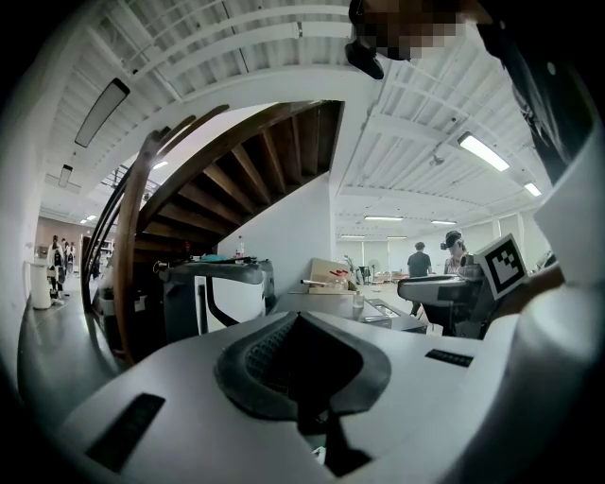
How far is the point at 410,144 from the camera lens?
138.8 cm

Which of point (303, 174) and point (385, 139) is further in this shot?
point (303, 174)

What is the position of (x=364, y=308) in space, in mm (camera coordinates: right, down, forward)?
(376, 385, 731)

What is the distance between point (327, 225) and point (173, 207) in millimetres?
1916

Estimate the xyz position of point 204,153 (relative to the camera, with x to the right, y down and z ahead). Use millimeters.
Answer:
(-718, -674, 868)

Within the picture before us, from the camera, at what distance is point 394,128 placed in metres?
1.053

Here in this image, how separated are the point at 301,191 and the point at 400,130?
1.513m

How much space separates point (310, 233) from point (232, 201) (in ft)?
3.771

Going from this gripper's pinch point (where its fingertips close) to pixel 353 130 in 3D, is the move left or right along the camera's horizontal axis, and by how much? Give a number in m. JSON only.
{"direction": "right", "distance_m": 0.533}

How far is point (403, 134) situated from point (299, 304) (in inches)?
74.18

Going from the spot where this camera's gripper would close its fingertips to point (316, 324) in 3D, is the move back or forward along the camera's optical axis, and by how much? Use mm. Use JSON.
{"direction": "back", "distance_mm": 22}

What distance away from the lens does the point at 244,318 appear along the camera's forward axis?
750 mm

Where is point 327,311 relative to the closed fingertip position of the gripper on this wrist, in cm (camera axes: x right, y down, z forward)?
(14.6, 32.2, 60.2)

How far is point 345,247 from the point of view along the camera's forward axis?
180.15 inches

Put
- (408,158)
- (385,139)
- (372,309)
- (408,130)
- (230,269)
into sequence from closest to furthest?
(372,309) → (230,269) → (408,130) → (385,139) → (408,158)

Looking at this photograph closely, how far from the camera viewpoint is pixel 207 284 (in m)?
0.715

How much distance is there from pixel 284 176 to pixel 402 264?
15.353 feet

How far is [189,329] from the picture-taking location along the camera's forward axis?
0.649m

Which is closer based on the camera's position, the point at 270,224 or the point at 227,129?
the point at 227,129

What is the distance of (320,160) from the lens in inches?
75.45

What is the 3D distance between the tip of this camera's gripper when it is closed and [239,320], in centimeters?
82.5

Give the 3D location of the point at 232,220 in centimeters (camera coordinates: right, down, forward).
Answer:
(-89.9, -28.3, 180.7)

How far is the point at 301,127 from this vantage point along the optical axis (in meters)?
1.189

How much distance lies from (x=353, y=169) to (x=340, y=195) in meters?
0.667

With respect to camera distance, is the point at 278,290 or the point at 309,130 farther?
the point at 278,290

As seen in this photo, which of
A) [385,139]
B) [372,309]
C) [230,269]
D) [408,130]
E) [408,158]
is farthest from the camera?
[408,158]

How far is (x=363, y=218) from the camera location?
3.871m
